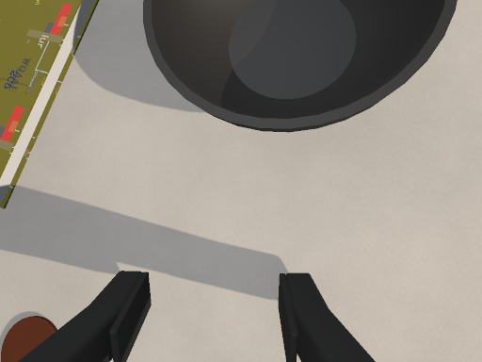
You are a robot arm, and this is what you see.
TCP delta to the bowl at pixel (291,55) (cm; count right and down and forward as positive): +2.8, -7.8, +4.1
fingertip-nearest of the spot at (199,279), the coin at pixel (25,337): spot at (199,279)
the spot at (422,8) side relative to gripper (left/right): right
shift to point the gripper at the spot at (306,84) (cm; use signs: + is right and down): +3.4, -6.7
